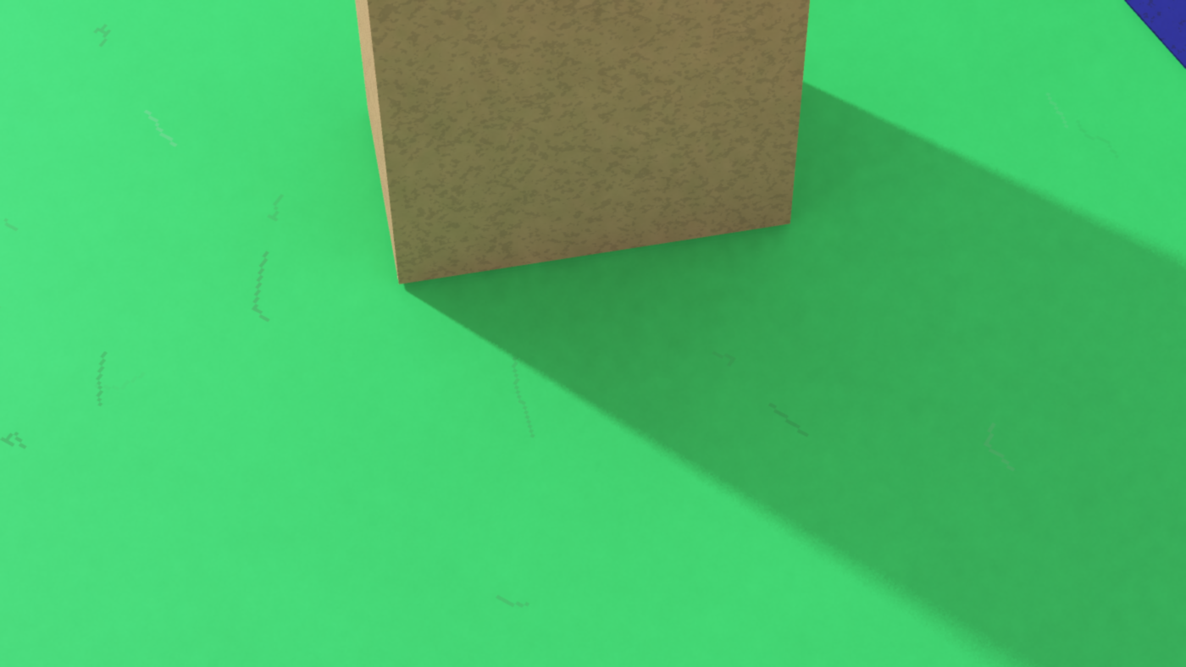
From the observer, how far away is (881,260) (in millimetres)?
562

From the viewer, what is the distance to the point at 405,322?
21.84 inches

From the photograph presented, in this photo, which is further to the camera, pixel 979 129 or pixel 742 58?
pixel 979 129

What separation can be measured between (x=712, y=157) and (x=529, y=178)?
34mm

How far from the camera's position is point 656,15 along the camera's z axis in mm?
504

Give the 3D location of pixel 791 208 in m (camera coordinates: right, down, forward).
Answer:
(0.037, -0.024, 0.568)

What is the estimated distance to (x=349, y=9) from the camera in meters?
0.594

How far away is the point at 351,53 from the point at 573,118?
0.079 m

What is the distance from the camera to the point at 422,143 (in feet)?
1.714

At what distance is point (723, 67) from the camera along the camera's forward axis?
520 millimetres

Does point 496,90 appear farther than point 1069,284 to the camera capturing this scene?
No

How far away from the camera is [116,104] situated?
58.2cm

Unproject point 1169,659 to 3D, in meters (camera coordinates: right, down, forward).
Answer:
(0.099, 0.056, 0.518)

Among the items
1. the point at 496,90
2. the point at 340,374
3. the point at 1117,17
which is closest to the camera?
the point at 496,90

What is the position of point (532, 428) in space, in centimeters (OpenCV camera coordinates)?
(-1.1, 1.7, 54.3)

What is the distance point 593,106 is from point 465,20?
0.036 meters

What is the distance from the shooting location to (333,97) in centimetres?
58.2

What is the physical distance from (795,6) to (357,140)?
10.6 centimetres

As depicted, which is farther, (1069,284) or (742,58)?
(1069,284)

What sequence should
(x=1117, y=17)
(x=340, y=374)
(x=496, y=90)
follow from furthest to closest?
(x=1117, y=17) > (x=340, y=374) > (x=496, y=90)

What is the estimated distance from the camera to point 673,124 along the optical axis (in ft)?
1.744
